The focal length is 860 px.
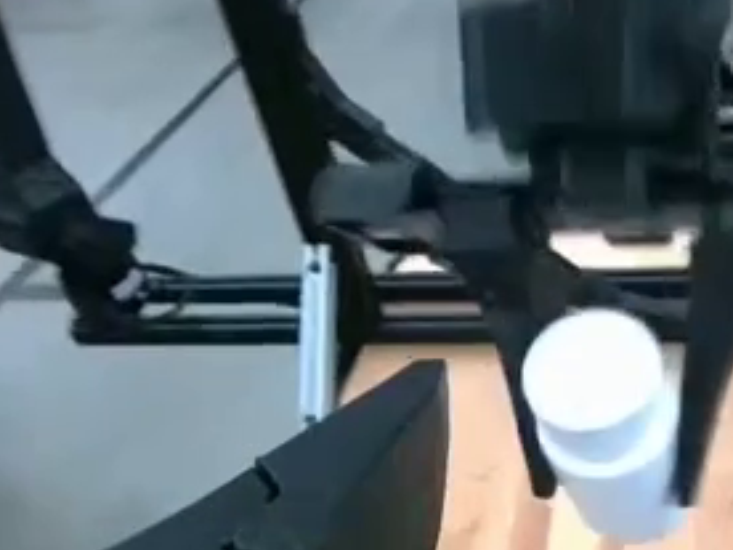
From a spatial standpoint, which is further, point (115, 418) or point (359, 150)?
point (115, 418)

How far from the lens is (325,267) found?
2.292 ft

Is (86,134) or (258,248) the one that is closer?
(258,248)

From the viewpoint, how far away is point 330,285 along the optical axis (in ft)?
2.301

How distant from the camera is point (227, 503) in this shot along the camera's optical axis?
0.071 m

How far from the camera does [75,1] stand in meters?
4.687

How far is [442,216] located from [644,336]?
0.070m

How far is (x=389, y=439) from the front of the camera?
0.268ft

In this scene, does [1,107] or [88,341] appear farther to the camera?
[88,341]

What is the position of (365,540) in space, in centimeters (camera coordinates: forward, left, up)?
(7.5, 0.0, -2.2)

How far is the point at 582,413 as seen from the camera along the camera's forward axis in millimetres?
210

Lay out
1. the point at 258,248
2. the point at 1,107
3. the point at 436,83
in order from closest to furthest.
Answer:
1. the point at 1,107
2. the point at 258,248
3. the point at 436,83

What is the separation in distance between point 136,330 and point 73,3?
4255 millimetres

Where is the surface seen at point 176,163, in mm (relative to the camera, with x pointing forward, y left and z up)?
(3096, 623, 383)

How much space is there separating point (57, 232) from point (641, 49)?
26.22 inches

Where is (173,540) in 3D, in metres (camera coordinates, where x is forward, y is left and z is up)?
(0.066, 0.013, -0.019)

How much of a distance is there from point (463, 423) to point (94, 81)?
11.172ft

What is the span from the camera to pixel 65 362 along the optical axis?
233.8cm

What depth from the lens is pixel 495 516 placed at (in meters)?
0.580

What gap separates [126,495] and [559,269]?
1.791m

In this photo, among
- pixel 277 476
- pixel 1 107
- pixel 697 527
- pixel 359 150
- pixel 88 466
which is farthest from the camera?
pixel 88 466

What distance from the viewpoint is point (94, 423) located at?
83.37 inches

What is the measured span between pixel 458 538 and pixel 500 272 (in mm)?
377
